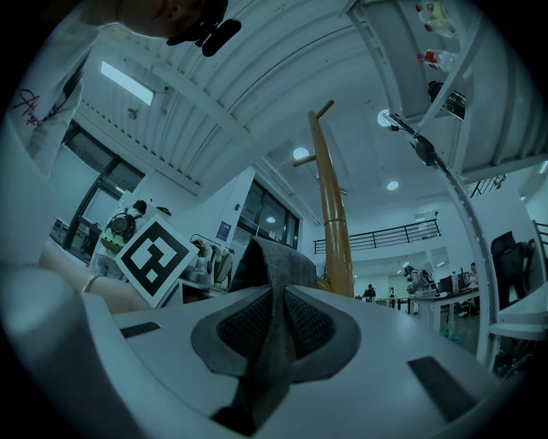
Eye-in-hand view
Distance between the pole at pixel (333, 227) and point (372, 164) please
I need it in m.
approx. 4.95 m

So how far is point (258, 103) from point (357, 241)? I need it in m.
approx. 5.39 m

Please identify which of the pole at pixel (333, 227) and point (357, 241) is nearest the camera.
the pole at pixel (333, 227)

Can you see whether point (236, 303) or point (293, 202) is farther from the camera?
point (293, 202)

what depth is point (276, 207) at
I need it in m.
approx. 5.33 m

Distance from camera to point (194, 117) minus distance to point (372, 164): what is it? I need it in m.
approx. -2.14 m

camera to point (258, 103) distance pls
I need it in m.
approx. 1.21 m

